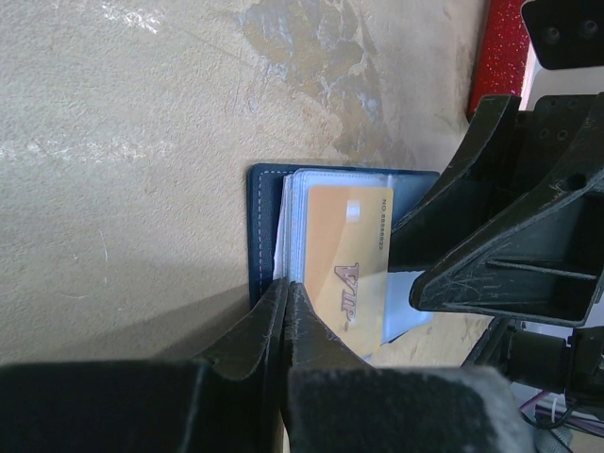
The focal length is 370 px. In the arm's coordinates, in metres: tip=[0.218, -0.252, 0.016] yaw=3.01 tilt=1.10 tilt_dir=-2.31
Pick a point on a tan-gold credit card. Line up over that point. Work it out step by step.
Tan-gold credit card: at (349, 222)
Where the gripper would land: (274, 287)
Gap right in the picture ~ 0.030 m
Gap up in the picture ~ 0.027 m
Picture right, in the arm's axes = (cos(yaw), sin(yaw)) = (cos(3.01), sin(3.01)) = (-0.991, 0.131)
Picture up, in the arm's axes = (-sin(yaw), cos(yaw)) = (-0.131, -0.991)
Move = gap right * picture right + gap up * picture up = 0.030 * (-0.991, 0.131) + 0.027 * (-0.131, -0.991) = (-0.033, -0.023) m
Goal = tip + move = (0.218, -0.252) + (-0.033, -0.023) = (0.185, -0.275) m
Distance to move = sqrt((-0.033)**2 + (-0.023)**2) = 0.040 m
Already lined up (within 0.02 m)? 0.040 >= 0.02, so no
